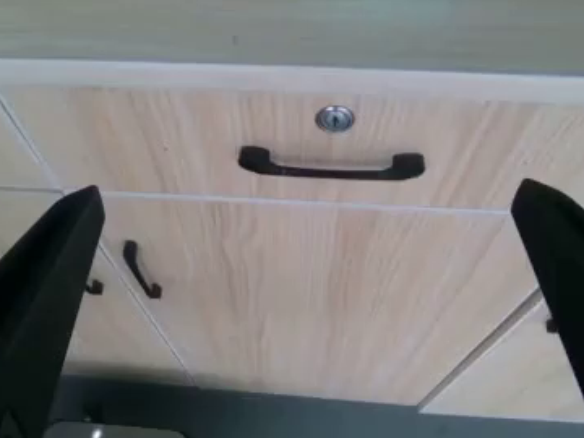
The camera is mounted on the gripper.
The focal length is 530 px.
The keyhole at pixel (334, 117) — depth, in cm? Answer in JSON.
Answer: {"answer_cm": 33.0}
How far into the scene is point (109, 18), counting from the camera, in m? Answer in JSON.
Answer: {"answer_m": 0.325}
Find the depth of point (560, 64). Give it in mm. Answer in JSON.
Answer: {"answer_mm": 306}
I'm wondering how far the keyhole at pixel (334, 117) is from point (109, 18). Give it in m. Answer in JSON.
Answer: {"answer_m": 0.153}
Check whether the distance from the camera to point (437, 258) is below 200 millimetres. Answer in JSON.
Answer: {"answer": false}
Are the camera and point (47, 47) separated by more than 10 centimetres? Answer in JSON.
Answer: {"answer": true}
